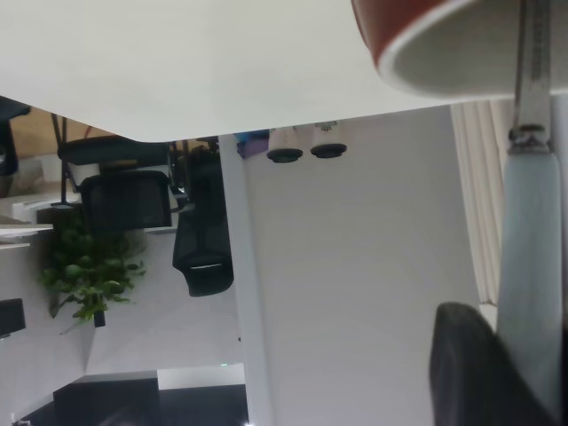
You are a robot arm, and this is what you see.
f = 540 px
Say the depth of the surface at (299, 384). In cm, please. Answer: 169.3
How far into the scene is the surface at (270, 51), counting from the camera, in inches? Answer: 13.6
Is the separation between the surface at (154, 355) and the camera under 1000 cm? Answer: Yep.
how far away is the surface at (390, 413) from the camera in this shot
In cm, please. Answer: 163.7
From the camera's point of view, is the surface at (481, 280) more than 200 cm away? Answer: Nope.
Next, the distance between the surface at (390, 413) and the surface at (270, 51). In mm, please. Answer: 1496
